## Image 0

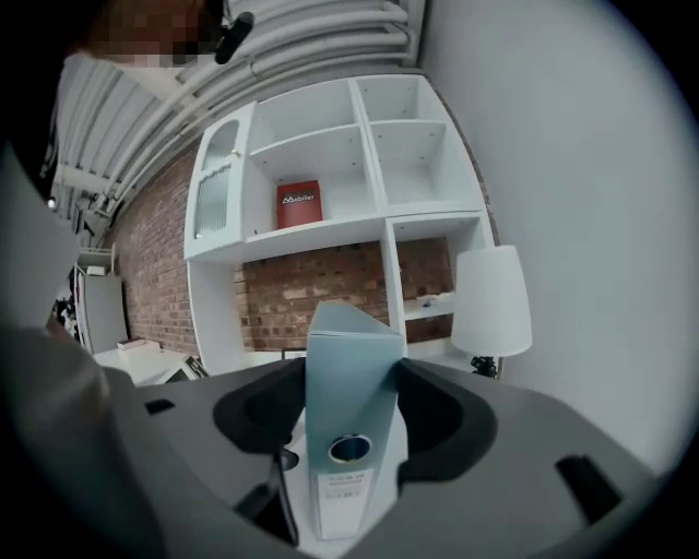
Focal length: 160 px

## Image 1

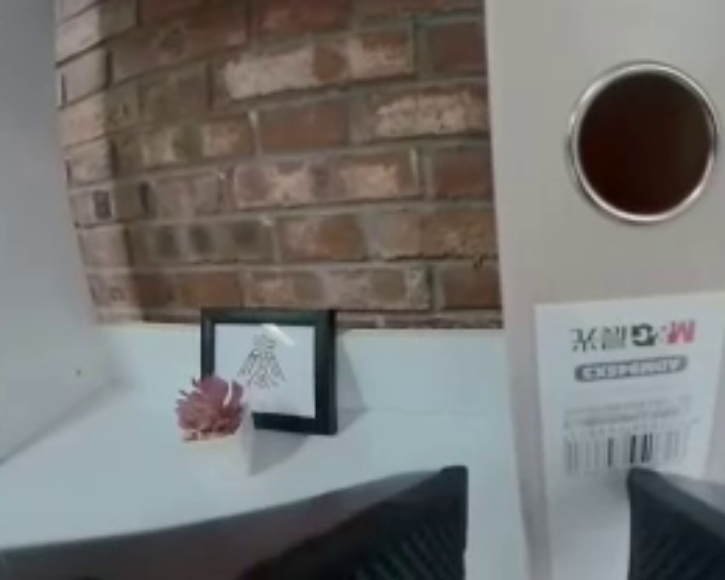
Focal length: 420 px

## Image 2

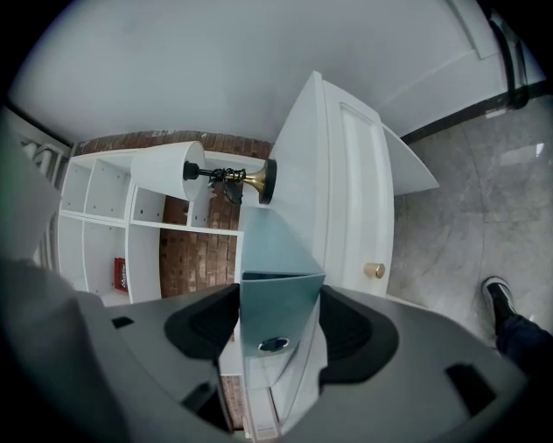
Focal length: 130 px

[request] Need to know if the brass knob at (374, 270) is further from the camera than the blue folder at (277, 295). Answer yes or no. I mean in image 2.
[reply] yes
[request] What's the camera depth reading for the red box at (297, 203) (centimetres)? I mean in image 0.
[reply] ~59.5 centimeters
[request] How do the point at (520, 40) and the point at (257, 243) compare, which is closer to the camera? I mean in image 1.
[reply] the point at (520, 40)
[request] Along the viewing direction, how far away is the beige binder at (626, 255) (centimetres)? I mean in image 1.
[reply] ~6.9 centimeters
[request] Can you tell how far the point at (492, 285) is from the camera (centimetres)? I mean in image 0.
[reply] ~22.1 centimeters
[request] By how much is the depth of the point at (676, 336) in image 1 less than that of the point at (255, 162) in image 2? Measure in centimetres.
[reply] 40.5 centimeters
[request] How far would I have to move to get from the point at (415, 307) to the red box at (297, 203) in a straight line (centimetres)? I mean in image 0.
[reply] ~56.2 centimeters
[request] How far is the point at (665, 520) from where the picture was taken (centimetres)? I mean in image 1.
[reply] ~6.5 centimeters
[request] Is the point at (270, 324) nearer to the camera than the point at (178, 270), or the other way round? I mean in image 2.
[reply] the point at (270, 324)
